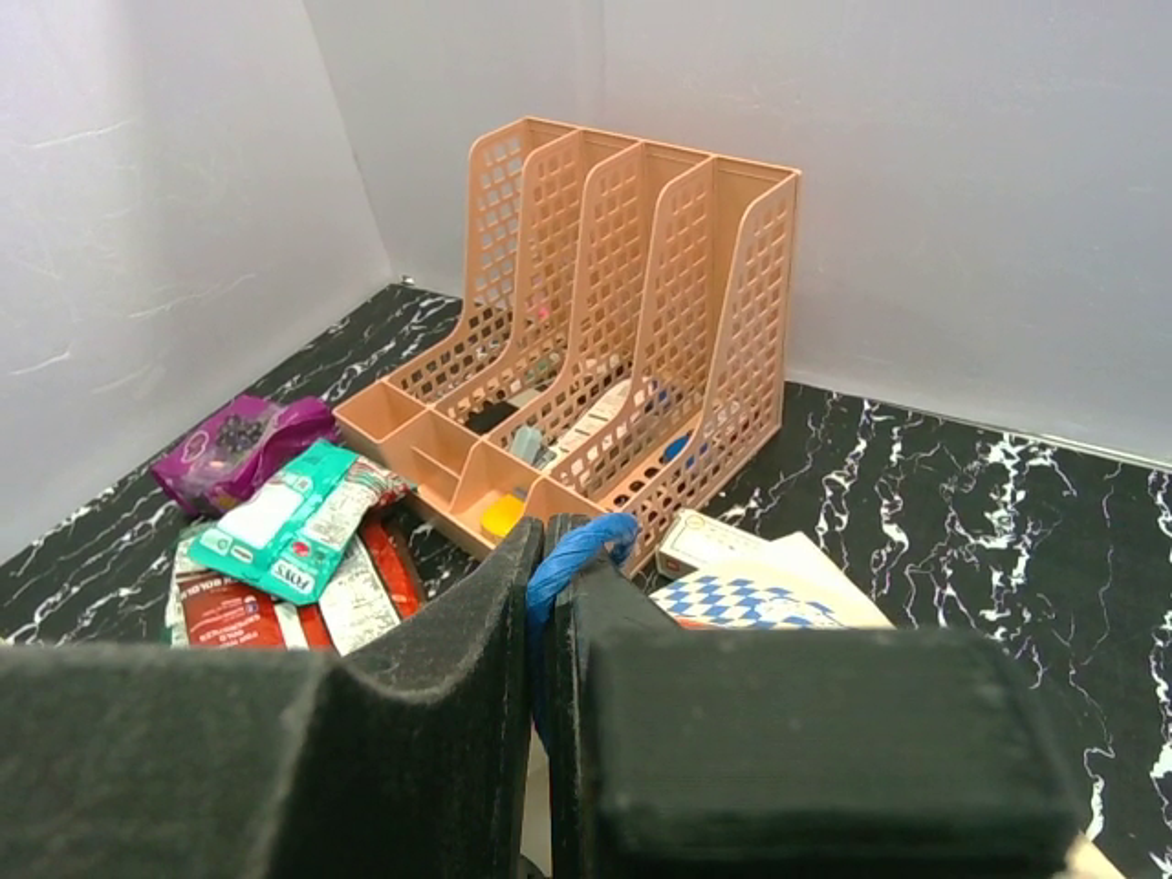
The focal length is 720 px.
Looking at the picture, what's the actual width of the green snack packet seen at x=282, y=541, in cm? Around 14.3cm
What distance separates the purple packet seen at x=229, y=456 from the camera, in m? Around 0.712m
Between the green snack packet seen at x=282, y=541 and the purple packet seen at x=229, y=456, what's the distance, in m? Around 0.154m
